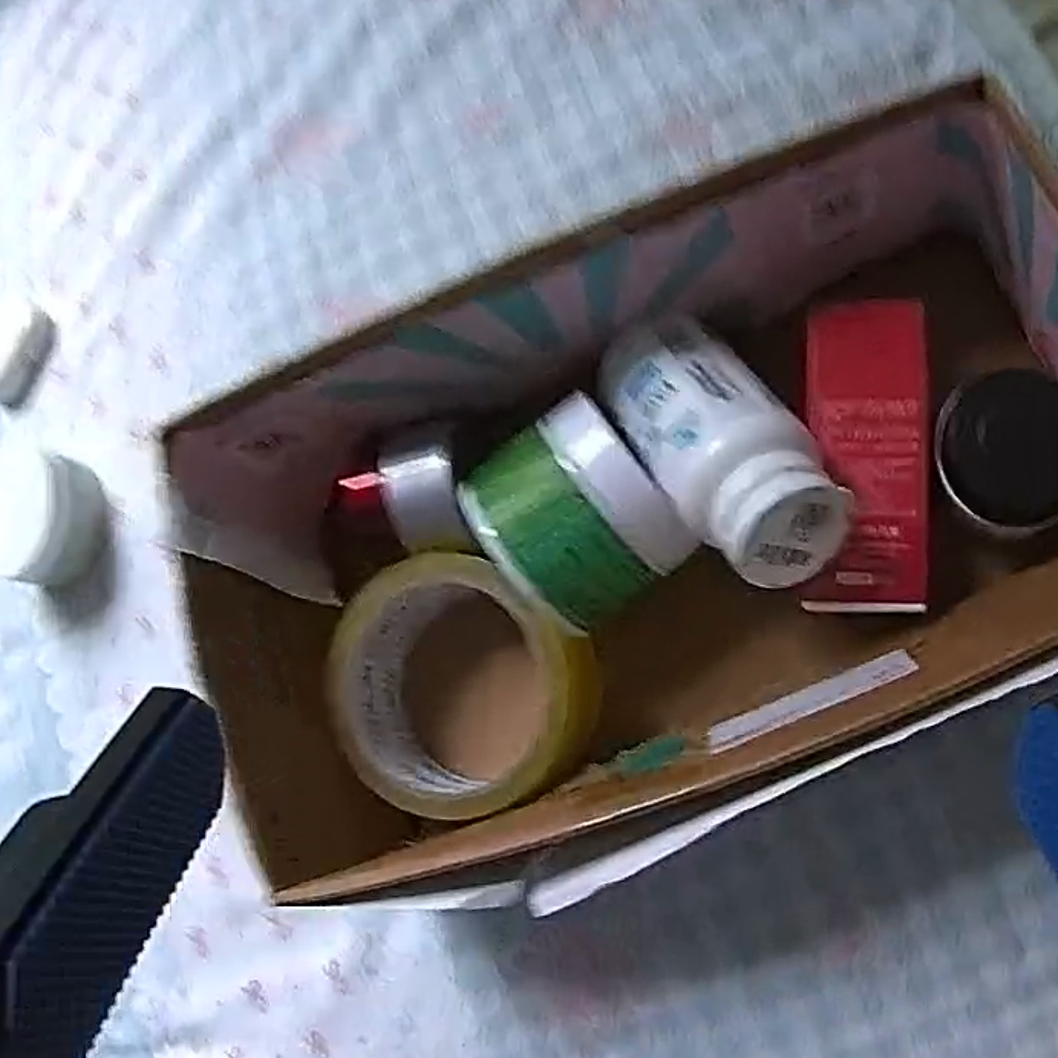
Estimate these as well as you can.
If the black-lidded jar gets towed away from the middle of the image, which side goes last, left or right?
left
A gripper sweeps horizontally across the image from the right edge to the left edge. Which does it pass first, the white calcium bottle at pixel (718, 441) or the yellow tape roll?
the white calcium bottle
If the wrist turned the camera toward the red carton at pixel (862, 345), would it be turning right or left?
right
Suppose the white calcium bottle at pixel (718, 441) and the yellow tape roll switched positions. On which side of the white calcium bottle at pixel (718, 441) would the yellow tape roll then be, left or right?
right
